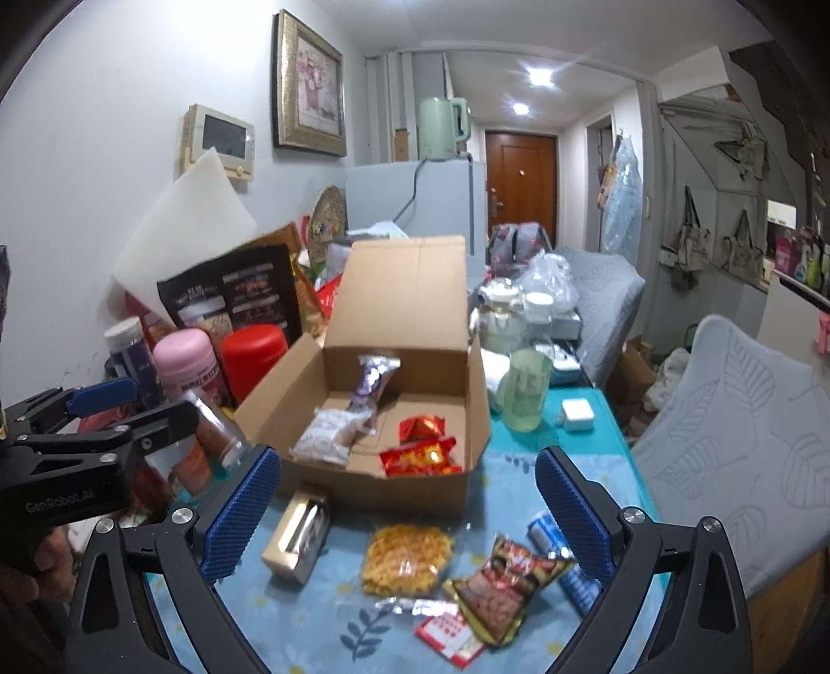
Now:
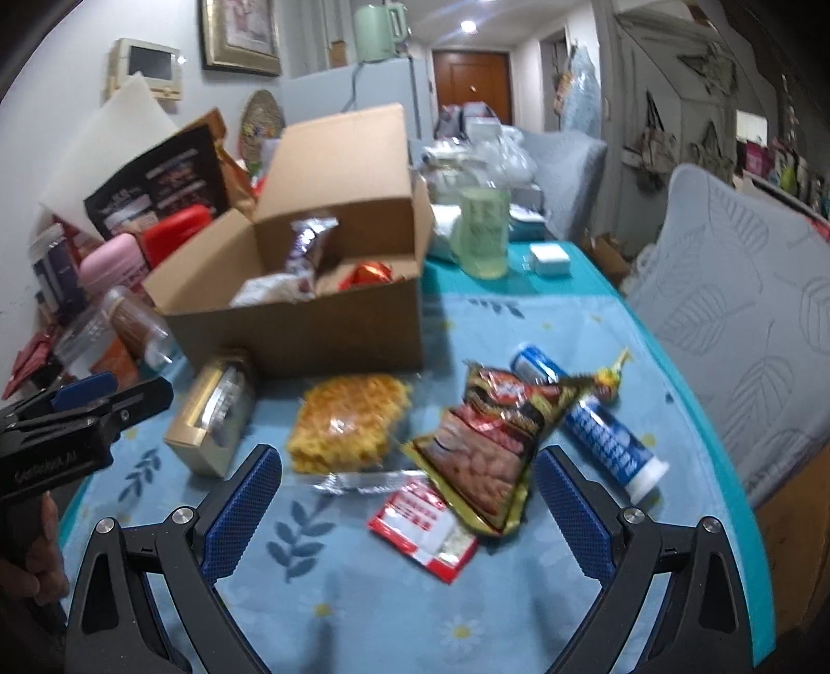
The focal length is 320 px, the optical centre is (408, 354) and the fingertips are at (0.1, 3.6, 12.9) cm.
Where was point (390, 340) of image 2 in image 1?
[442, 503]
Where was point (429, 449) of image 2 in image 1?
[462, 590]
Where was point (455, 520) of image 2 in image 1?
[472, 633]
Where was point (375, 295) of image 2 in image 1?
[437, 480]
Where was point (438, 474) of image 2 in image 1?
[466, 605]
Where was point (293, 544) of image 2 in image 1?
[360, 637]
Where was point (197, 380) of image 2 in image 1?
[287, 511]
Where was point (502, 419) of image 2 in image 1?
[512, 582]
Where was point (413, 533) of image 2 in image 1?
[443, 638]
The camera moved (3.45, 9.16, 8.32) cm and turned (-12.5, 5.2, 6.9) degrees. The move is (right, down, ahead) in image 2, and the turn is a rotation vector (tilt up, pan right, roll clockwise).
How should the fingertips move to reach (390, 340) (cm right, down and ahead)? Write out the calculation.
Same point in image 1: (442, 503)
Lens distortion: too large to triangulate
Estimated depth ≈ 24.8 cm
Right of the camera = (x - centre x) · depth / focal length = (390 - 408) · 24.8 / 320 = -1.4 cm
Down from the camera = (y - centre y) · depth / focal length = (340 - 354) · 24.8 / 320 = -1.1 cm
Offset = (right, down, depth) - fingertips = (-1.4, -1.1, 24.8) - (0.1, 3.6, 12.9) = (-1.5, -4.7, 11.9) cm
Between the fingers? no
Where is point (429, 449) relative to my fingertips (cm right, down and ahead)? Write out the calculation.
Same point in image 1: (462, 590)
Lens distortion: too large to triangulate
Estimated depth ≈ 17.6 cm
Right of the camera ≈ 1.2 cm
Down from the camera ≈ 5.4 cm
Offset = (right, down, depth) - fingertips = (1.2, 5.4, 17.6) - (0.1, 3.6, 12.9) = (1.1, 1.8, 4.7) cm
Between the fingers? no
